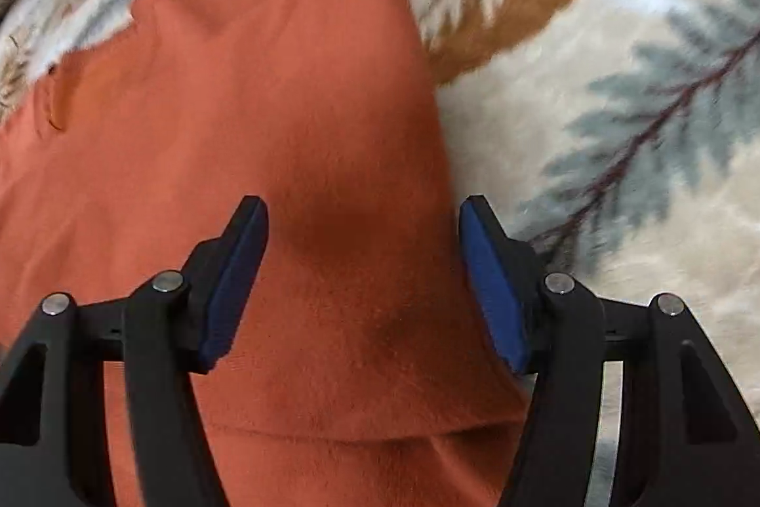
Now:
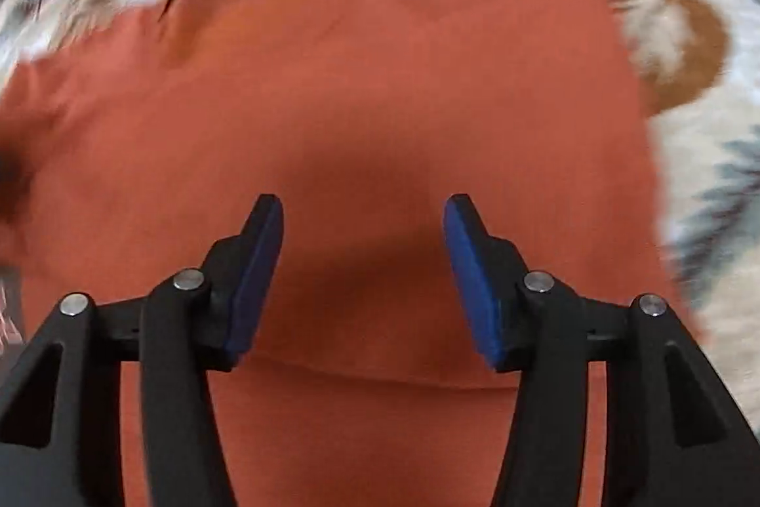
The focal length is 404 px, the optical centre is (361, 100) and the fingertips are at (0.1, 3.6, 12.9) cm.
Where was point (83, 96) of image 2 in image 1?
[8, 177]
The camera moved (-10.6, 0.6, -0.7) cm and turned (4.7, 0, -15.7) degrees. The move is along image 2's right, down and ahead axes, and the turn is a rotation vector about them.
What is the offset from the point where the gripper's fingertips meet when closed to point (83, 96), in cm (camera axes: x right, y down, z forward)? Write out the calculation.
In image 1: (8, 177)
Lens distortion: too large to triangulate
Depth by eye ~ 24.5 cm
Right of the camera ~ -20.3 cm
Down from the camera ~ -0.3 cm
From the fingertips = (right, down, depth) - fingertips = (-20.3, -0.3, 24.5) - (0.1, 3.6, 12.9) = (-20.4, -3.9, 11.6) cm
Between the fingers? no
